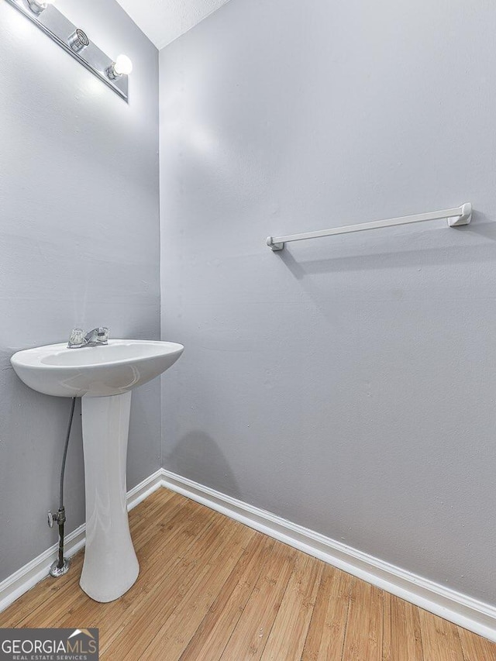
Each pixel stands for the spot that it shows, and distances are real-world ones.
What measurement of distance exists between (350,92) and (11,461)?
1662 millimetres

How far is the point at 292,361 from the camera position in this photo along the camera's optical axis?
1120 mm

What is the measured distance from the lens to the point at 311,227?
106 centimetres

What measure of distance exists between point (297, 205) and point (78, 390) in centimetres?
96

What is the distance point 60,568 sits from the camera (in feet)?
3.33

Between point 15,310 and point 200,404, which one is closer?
point 15,310

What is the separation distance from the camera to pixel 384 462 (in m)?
0.97

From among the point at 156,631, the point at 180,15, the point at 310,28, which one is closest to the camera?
the point at 156,631

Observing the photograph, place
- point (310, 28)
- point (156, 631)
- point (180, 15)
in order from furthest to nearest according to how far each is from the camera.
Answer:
point (180, 15) → point (310, 28) → point (156, 631)

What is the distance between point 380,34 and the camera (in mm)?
922

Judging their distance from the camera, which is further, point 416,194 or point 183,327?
point 183,327

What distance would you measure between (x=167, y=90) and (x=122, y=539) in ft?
6.41

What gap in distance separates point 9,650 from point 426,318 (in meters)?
1.50

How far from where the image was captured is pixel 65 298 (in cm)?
105

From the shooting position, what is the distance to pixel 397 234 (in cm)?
92

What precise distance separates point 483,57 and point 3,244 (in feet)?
4.90

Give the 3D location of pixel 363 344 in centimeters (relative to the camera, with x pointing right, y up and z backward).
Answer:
(40, -5, -99)

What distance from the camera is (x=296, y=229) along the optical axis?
1089 mm

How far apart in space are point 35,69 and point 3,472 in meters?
1.32

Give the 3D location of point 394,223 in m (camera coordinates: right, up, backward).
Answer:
(0.44, 0.32, -0.85)

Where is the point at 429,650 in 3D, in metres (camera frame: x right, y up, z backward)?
(0.51, -0.90, -0.80)

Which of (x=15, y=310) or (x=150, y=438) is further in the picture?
(x=150, y=438)

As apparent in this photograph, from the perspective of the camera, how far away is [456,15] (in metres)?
0.82
